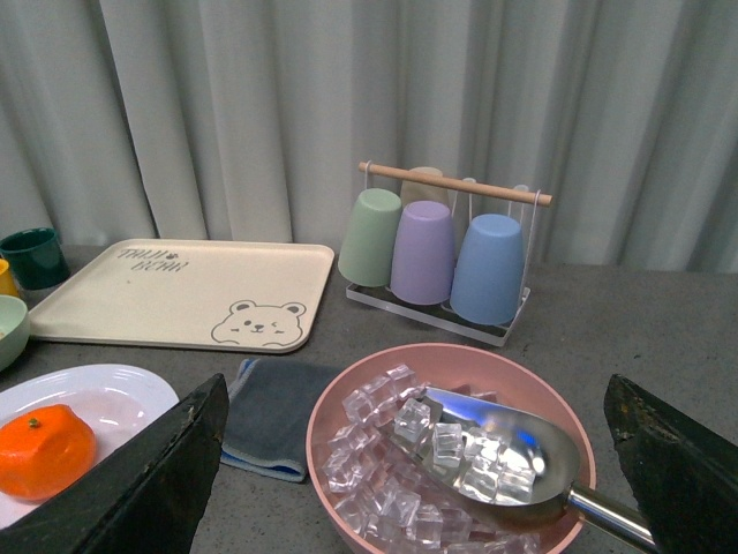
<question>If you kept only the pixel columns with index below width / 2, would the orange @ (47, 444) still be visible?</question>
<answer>yes</answer>
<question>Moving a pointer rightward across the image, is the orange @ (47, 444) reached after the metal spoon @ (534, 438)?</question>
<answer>no</answer>
